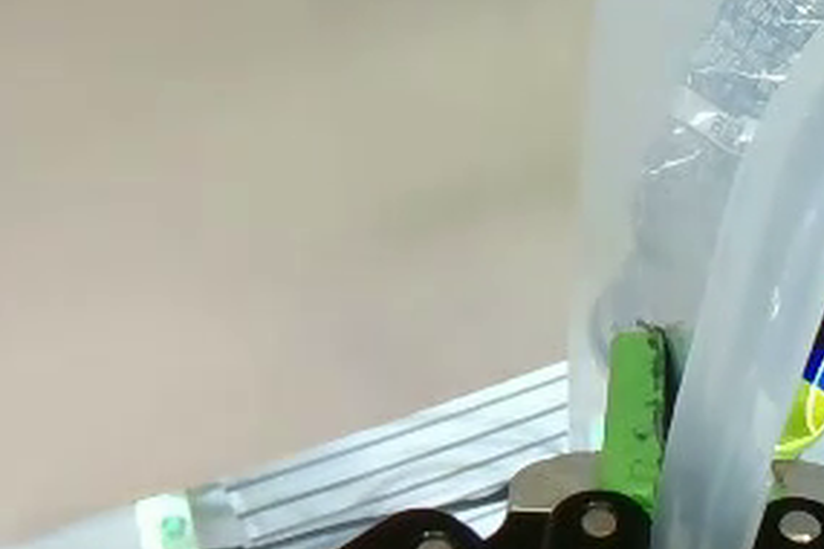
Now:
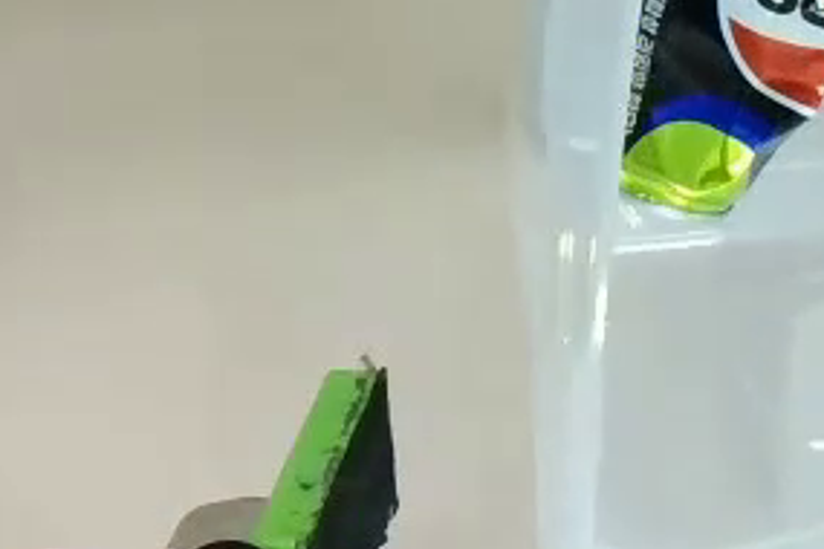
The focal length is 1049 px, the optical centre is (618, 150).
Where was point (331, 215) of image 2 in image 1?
out of view
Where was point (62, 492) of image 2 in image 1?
[19, 153]
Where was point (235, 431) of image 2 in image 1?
[228, 56]
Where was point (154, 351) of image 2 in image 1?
out of view
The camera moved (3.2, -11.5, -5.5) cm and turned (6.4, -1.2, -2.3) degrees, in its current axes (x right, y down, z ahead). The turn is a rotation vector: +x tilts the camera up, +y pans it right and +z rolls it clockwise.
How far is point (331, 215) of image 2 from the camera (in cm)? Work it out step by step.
Same point in image 1: out of view, so can't triangulate
Estimated depth ≈ 37.7 cm
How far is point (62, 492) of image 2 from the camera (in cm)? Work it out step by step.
Same point in image 1: (19, 153)
Lens distortion: too large to triangulate
Estimated depth ≈ 38.4 cm
